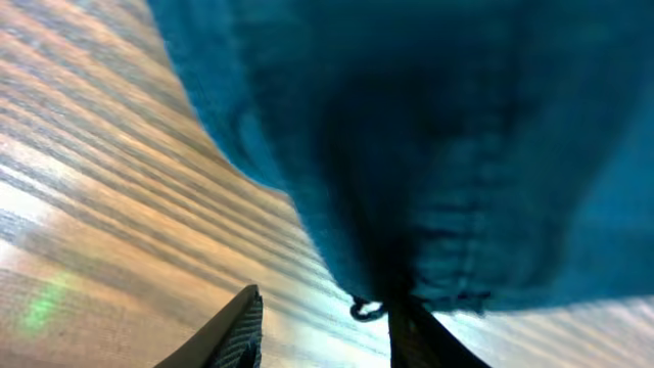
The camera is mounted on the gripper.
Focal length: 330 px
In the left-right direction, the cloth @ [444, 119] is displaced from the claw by 38 millimeters to the right.
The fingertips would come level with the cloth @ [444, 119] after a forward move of 33 millimeters.
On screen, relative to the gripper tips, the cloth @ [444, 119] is higher.
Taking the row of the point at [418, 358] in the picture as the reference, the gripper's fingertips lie above it.
